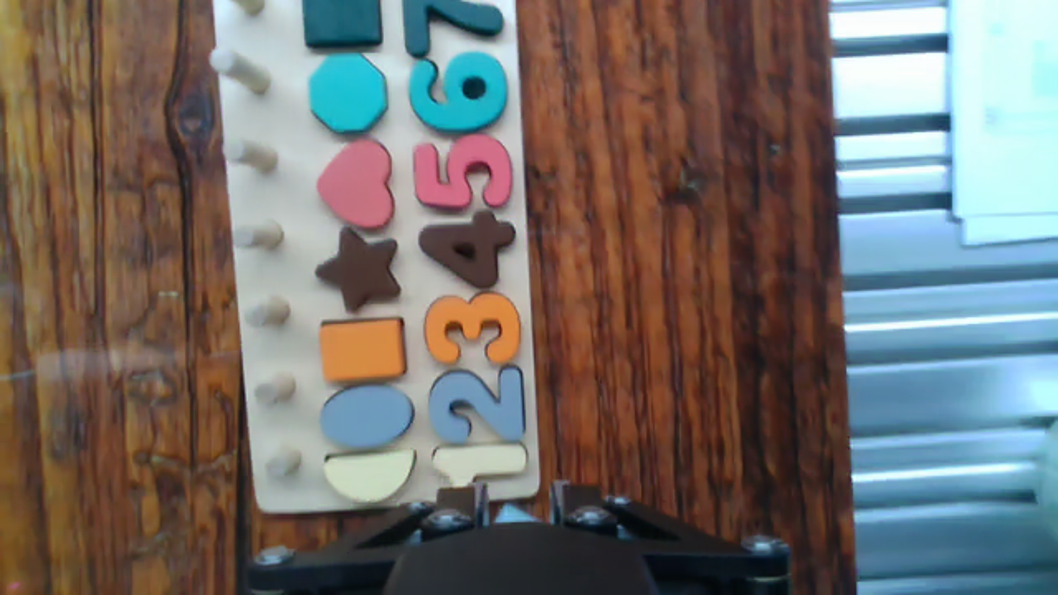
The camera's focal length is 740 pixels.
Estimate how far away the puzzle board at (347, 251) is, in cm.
36.1
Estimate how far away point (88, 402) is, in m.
0.379
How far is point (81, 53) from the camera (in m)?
0.367
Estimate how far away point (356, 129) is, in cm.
35.5
